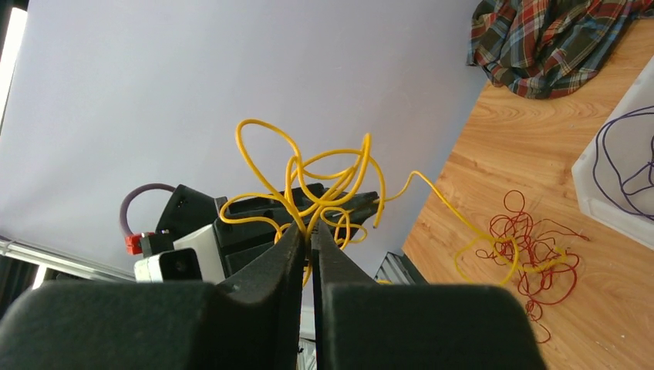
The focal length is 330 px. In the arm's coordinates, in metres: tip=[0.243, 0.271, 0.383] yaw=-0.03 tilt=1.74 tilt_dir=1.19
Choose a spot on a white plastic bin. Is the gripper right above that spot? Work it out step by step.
White plastic bin: at (630, 134)
Where the gripper would land: right of the image
Error right in the image ~ 0.124 m (measured parallel to the ground, though from here the point appears left of the landing spot)
Error up in the image ~ 0.218 m
Image right, in the arm's axes = (cos(yaw), sin(yaw)) = (cos(-0.03), sin(-0.03)) = (1.000, -0.030)
Image up, in the arm's axes = (-sin(yaw), cos(yaw)) = (0.030, 1.000)
Move = error right * image right + error up * image up = 0.124 * (1.000, -0.030) + 0.218 * (0.030, 1.000) = (0.131, 0.214) m
Target = tip + move = (0.243, 0.271) + (0.131, 0.214) = (0.374, 0.485) m
Length of the move = sqrt(0.131**2 + 0.214**2) = 0.251 m
Lined up (within 0.02 m)? 0.251 >= 0.02, so no
